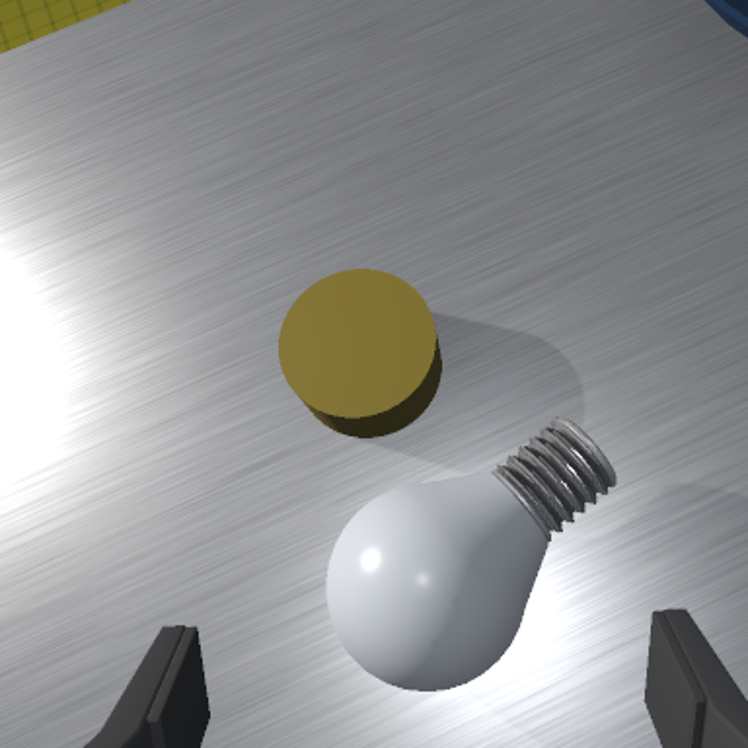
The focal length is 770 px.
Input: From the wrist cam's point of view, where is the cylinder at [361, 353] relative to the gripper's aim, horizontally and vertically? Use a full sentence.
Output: To aim the arm at the cylinder at [361, 353], jog it 0.7 inches to the left and 1.1 inches up.
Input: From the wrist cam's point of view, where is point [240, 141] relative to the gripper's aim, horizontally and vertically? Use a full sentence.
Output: To aim the arm at point [240, 141], jog it 2.7 inches to the left and 3.4 inches up.
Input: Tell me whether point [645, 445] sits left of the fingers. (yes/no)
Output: No.
